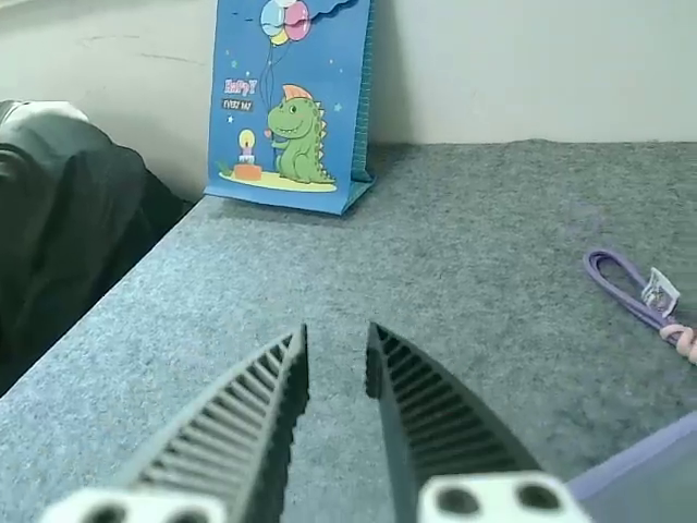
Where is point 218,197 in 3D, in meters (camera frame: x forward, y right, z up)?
(0.600, -0.157, 0.078)

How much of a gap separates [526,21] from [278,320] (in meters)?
0.352

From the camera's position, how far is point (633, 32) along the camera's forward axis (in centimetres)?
42.4

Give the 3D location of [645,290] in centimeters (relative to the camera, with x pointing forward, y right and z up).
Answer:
(34.5, 20.8, -2.0)

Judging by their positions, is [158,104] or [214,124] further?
[158,104]

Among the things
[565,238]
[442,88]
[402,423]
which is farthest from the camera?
[442,88]

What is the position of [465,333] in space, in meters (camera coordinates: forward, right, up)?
(0.355, 0.085, -0.052)

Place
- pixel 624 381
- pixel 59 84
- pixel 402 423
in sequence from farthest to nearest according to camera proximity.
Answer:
pixel 59 84 → pixel 624 381 → pixel 402 423

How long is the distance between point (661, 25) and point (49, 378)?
1.968 ft

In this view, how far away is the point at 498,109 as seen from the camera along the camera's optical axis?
1.700 feet

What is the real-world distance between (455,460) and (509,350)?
0.268m

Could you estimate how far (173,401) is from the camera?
374 millimetres

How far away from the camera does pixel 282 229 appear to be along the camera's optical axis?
0.515 metres

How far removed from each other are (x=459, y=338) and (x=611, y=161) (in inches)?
9.76

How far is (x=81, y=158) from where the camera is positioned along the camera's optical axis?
1.945 feet

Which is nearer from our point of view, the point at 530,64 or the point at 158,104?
the point at 530,64

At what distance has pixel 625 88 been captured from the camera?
0.455m

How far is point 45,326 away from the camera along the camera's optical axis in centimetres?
61.6

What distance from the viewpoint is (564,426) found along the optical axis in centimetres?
28.8

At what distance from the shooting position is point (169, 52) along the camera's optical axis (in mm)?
622

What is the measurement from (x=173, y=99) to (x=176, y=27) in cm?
10.4

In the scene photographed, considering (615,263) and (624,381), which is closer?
(624,381)

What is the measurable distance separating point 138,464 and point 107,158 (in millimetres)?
620
